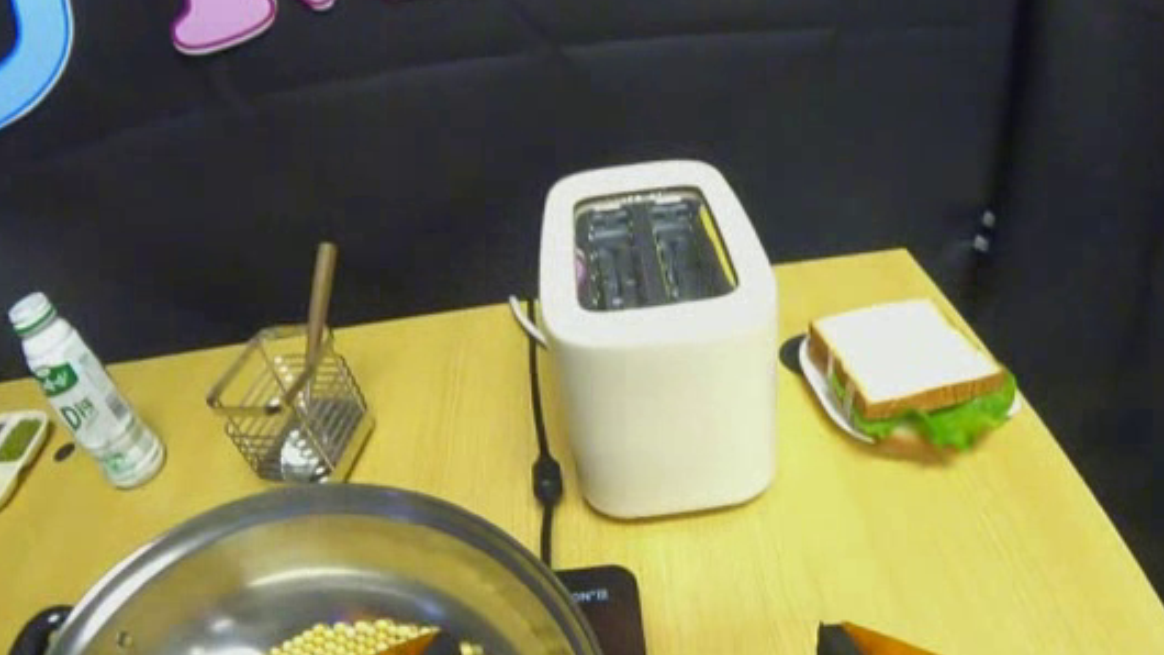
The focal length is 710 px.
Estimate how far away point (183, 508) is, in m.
0.50
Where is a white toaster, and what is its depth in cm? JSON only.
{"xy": [659, 302], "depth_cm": 39.0}
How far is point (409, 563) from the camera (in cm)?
30.5
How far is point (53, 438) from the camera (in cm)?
60.3
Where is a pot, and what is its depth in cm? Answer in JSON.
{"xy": [319, 554], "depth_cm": 31.2}
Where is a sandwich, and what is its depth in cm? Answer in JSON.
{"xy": [914, 379], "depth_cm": 46.1}
